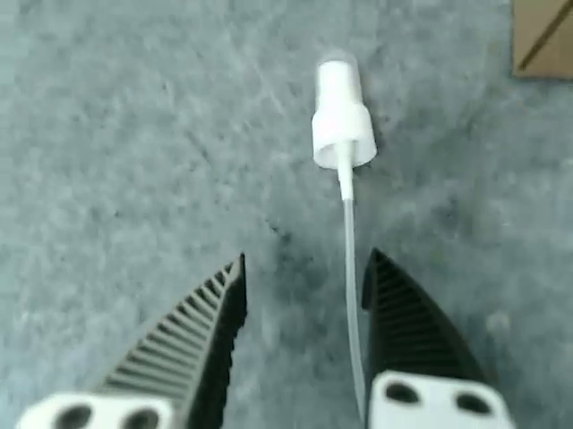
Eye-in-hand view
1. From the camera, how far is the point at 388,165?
0.155 meters
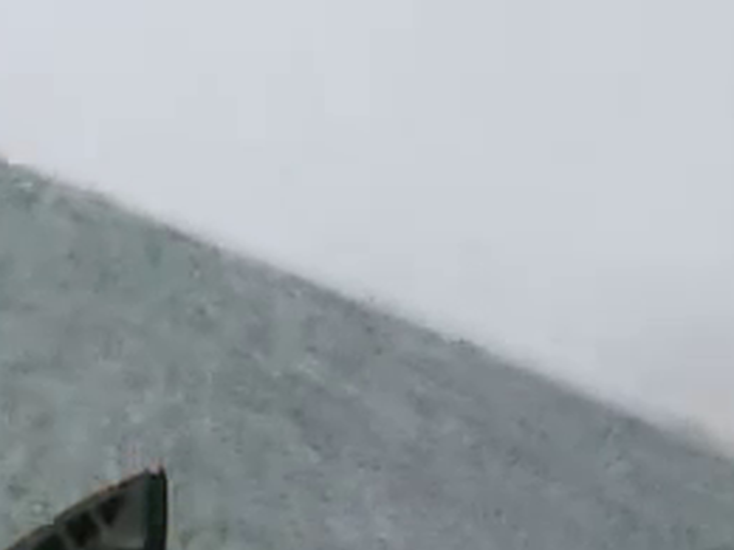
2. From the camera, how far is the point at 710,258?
0.463 meters
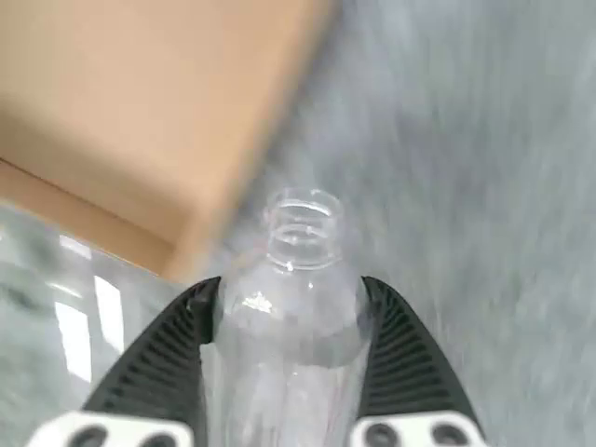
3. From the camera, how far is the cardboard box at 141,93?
0.212 meters
